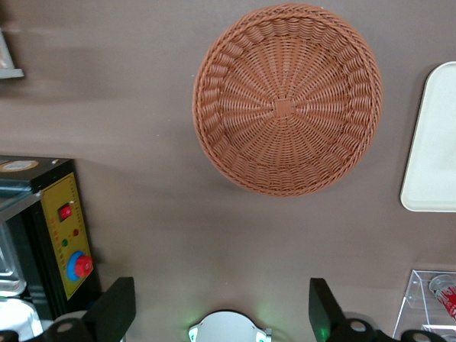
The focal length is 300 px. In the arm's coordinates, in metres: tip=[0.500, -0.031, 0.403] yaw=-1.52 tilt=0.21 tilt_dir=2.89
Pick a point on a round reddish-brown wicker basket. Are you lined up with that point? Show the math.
Round reddish-brown wicker basket: at (287, 91)
Where the gripper would land: (252, 137)
Error right in the image ≈ 0.060 m
Error up in the image ≈ 0.078 m
Image right, in the arm's axes = (cos(yaw), sin(yaw)) = (cos(-1.52), sin(-1.52)) = (0.051, -0.999)
Image up, in the arm's axes = (-sin(yaw), cos(yaw)) = (0.999, 0.051)
Move = error right · image right + error up · image up = 0.060 · (0.051, -0.999) + 0.078 · (0.999, 0.051) = (0.081, -0.056) m
New position = tip + move = (0.500, -0.031) + (0.081, -0.056) = (0.581, -0.087) m
Distance to move = √(0.081² + (-0.056)²) = 0.098 m
Lined up (within 0.02 m)? 0.098 ≥ 0.02, so no
